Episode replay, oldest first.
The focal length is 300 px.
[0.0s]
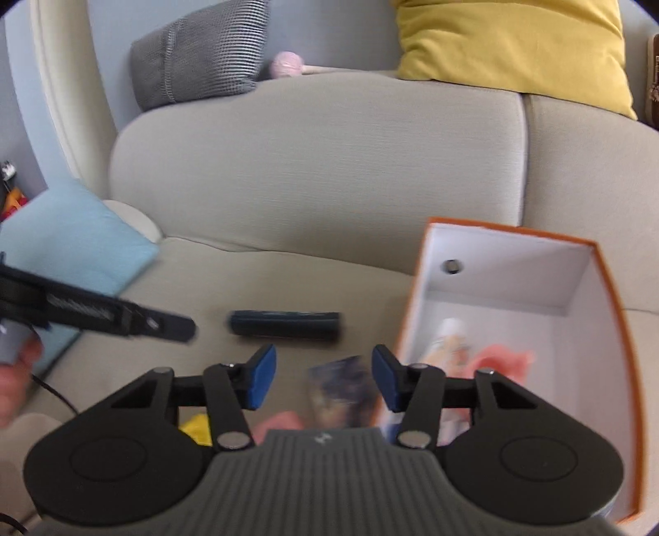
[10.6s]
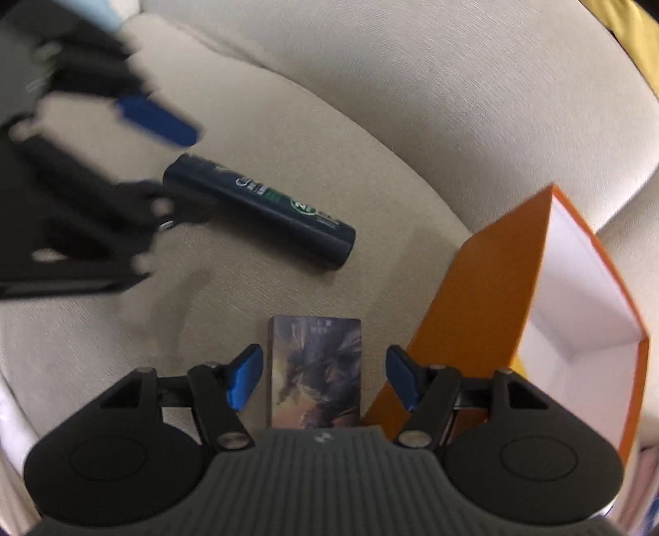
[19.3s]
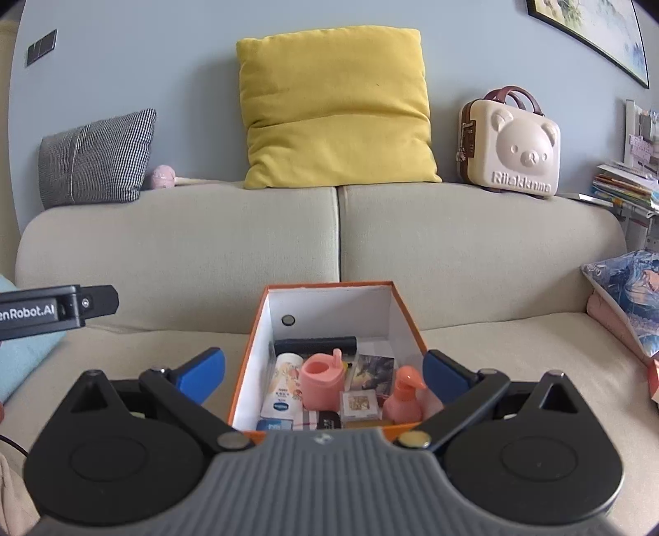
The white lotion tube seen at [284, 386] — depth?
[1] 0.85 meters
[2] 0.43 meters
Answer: [2] 0.43 meters
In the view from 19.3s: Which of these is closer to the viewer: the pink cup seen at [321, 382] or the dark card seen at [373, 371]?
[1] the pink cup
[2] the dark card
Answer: [1] the pink cup
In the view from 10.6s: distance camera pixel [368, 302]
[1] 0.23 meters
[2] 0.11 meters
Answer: [1] 0.23 meters
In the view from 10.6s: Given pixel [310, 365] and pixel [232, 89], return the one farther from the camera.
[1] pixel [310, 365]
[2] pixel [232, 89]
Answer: [2] pixel [232, 89]
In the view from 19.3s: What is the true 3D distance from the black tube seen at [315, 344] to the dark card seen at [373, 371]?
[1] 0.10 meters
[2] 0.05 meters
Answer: [1] 0.10 meters
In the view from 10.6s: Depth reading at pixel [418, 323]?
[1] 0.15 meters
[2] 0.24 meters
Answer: [2] 0.24 meters
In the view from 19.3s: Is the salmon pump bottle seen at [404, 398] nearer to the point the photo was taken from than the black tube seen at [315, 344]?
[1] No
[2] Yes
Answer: [2] Yes
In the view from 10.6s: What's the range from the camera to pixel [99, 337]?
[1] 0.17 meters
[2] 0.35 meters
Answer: [1] 0.17 meters
